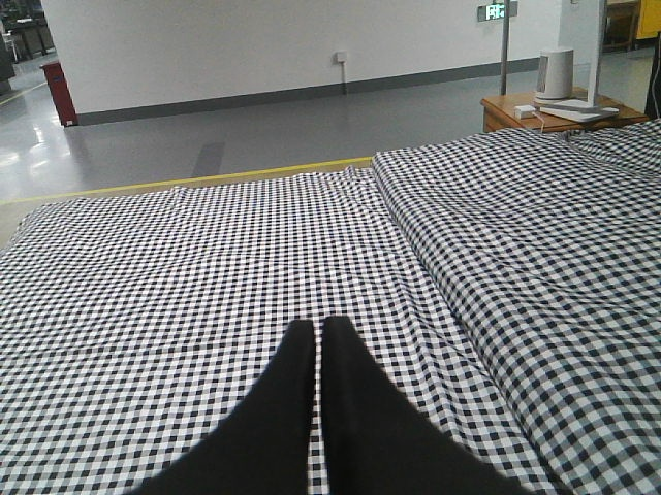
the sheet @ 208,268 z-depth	1.067 meters
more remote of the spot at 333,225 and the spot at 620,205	the spot at 333,225
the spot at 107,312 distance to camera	0.928 meters
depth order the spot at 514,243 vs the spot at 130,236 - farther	the spot at 130,236
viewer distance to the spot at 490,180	1.190 meters
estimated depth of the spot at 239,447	0.069 meters
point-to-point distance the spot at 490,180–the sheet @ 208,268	0.668 meters
